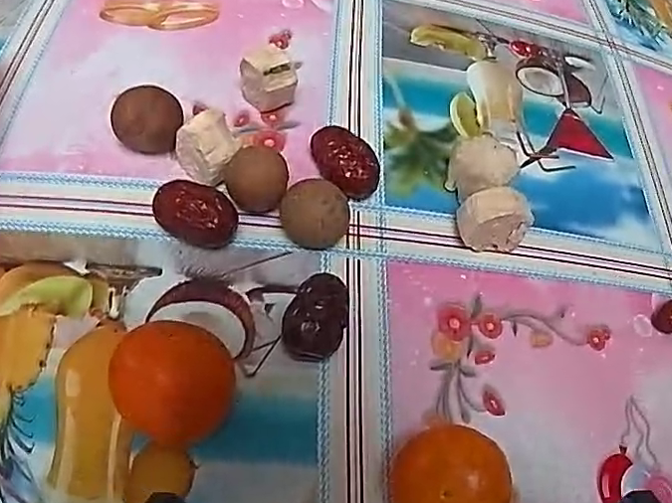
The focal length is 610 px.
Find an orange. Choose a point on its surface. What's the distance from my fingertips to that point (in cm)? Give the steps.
Where the fingertips would meet: pixel (399, 492), depth ≈ 13.1 cm
Orange: pixel (450, 486), depth ≈ 15.5 cm
Forward = object depth - fingertip depth = 15.5 - 13.1 = 2.4 cm
Right of the fingertips ≈ 1.3 cm
Down from the fingertips ≈ 0.5 cm
Total distance = √(forward² + right² + down²) = √(2.4² + 1.3² + 0.5²) = 2.8 cm
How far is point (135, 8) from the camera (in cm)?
22.4
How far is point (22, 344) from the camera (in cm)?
15.9
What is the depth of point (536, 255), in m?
0.225
